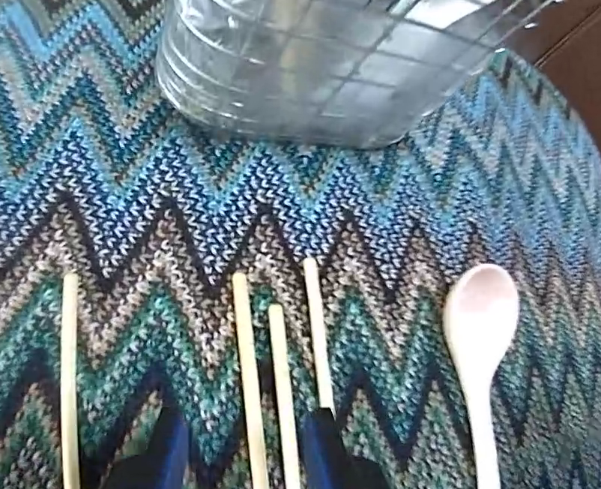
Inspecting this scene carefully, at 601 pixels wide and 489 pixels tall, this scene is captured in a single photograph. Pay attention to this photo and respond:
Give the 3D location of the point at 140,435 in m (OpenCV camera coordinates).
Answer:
(-0.056, 0.067, 0.145)

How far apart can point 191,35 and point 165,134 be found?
0.169 ft

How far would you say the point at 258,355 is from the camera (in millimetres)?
174

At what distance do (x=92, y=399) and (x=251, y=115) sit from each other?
0.435 ft

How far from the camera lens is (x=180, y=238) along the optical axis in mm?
180

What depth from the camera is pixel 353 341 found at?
19.4 cm

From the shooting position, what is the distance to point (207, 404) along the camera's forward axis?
15.9cm

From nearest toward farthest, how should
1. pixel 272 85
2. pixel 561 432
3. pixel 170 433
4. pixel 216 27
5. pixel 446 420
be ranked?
pixel 170 433, pixel 216 27, pixel 272 85, pixel 446 420, pixel 561 432

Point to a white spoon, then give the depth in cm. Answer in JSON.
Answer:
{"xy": [482, 356], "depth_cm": 21.2}

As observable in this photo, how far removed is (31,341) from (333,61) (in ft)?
0.50

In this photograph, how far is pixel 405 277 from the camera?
0.22 m

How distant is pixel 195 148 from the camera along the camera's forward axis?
200 mm

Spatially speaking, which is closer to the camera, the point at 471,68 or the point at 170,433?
the point at 170,433

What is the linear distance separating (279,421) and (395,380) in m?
0.06

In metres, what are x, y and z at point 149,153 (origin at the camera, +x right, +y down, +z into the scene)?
(-0.064, -0.041, 0.190)

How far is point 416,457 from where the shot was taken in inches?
7.30

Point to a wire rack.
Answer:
[329, 42]

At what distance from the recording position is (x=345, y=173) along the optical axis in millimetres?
228
